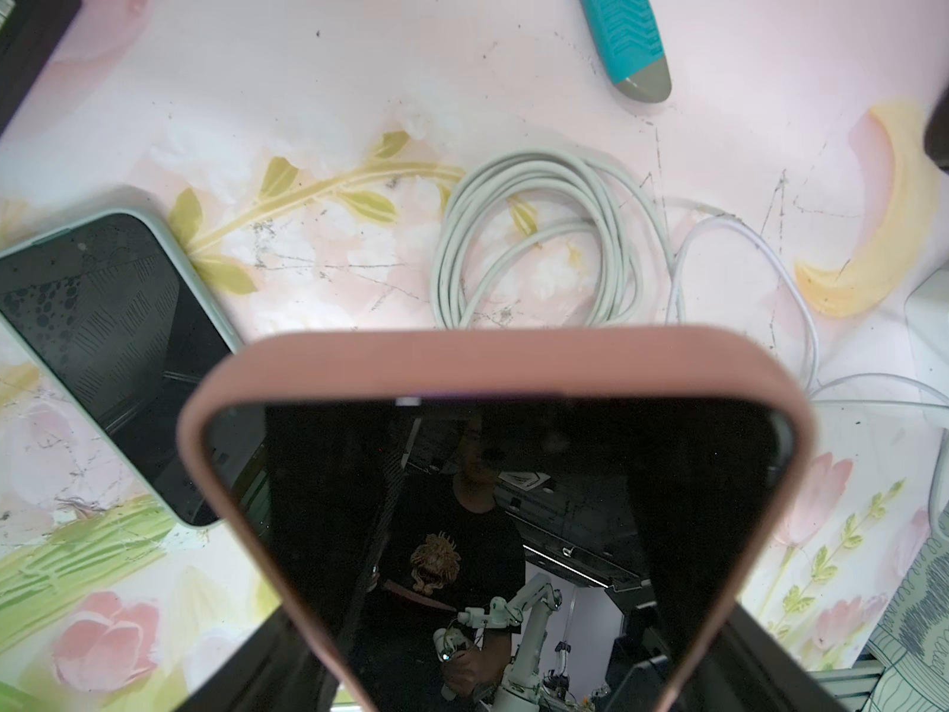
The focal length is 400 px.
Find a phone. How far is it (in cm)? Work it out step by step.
Location: (98, 292)
Endpoints: (79, 407), (211, 296)
Size in pixels = sqrt((211 - 79)^2 + (407 - 296)^2) = 172 px
True size: about 7.9 cm
Distance from the camera = focal length * true size / size in pixels = 400 * 7.9 / 172 = 18.4 cm
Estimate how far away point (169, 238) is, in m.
0.18
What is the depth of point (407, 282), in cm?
22.6
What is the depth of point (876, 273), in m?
0.33
